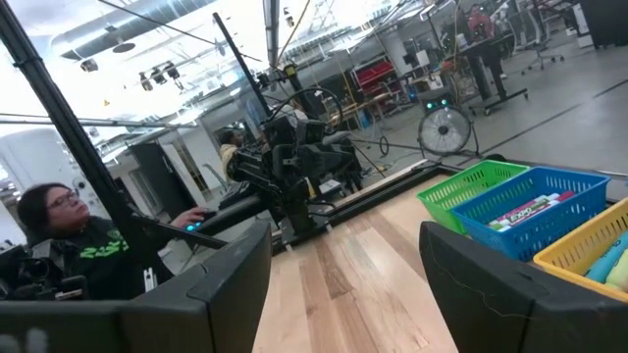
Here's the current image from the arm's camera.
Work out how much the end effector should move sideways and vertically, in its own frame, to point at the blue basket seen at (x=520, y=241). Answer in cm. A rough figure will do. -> right by 23 and down by 14
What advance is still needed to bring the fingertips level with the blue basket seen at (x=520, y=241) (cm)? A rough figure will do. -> 23
